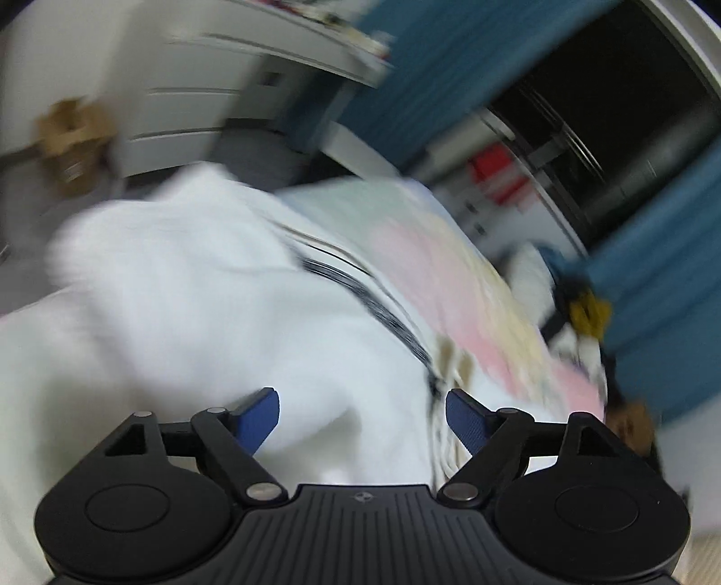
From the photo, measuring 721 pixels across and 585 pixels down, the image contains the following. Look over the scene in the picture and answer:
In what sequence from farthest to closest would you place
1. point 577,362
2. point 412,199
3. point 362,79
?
point 362,79 → point 577,362 → point 412,199

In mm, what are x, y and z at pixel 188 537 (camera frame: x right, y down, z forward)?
(-33, 41, 46)

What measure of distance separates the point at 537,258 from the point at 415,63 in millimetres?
1370

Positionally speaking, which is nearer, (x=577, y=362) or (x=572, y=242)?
(x=577, y=362)

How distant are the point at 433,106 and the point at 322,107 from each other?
728 mm

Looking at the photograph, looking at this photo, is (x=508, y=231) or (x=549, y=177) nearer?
(x=549, y=177)

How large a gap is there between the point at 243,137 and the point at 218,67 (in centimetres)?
102.4

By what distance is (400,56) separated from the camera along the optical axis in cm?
164.1

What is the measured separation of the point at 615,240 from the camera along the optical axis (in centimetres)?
141.5

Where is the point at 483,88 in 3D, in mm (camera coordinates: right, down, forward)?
(642, -1285, 1530)

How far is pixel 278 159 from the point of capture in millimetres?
1962

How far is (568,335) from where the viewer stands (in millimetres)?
1355

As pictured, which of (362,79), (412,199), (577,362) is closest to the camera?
(412,199)

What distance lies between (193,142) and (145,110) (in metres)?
0.337

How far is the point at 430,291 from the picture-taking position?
1.843 feet

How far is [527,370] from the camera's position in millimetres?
736

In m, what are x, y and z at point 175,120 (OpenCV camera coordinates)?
(-0.722, -0.728, 0.956)

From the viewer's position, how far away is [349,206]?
53.5 centimetres

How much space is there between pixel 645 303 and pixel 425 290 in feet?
5.907

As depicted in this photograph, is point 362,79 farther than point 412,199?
Yes

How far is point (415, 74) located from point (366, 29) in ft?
1.660

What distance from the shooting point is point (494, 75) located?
146.9 cm

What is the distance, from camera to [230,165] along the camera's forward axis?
1.632 metres
